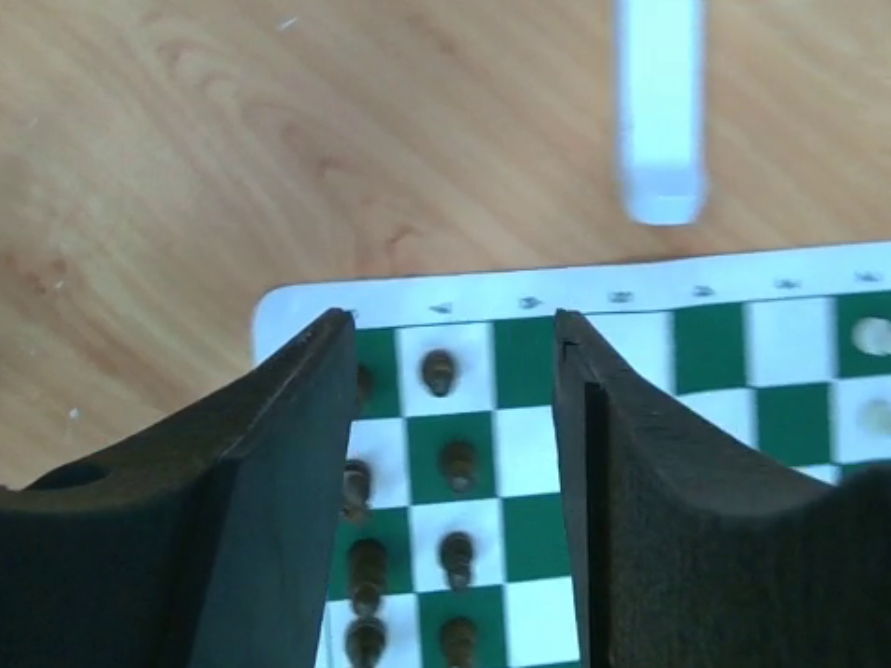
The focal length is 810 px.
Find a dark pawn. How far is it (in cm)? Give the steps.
Position in the image: (368, 556)
Edge pixels: (367, 538), (367, 614)
Size in the image = 614 − 538 = 76 px
True size ≈ 3.0 cm
Distance from the camera = focal length × true size / size in the image = 810 × 3.0 / 76 = 32.0 cm
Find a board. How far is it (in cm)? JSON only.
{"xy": [804, 336], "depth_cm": 34.4}
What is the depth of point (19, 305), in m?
0.312
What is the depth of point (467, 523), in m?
0.333
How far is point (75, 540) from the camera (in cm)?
4.7
